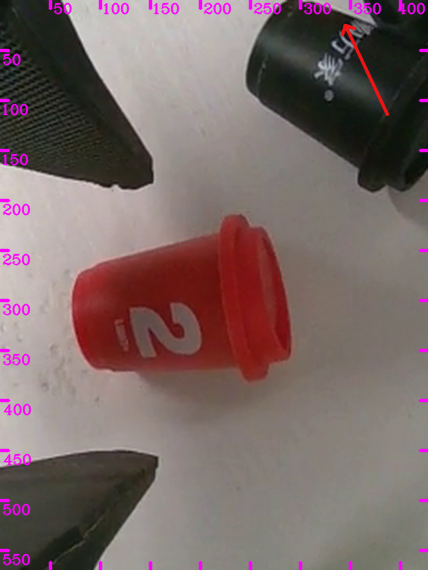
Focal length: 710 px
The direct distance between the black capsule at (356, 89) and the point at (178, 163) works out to 5.0 cm.
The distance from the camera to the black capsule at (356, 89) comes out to 15.1 cm.
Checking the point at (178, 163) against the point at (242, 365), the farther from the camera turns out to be the point at (178, 163).
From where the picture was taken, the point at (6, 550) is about 8.7 cm away.
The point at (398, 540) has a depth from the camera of 16.7 cm.
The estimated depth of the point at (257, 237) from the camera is 14.9 cm.
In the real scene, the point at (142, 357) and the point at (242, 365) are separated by 2.3 cm, point to point.
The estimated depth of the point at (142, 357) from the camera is 15.4 cm.
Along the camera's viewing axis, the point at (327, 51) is 15.4 cm out.
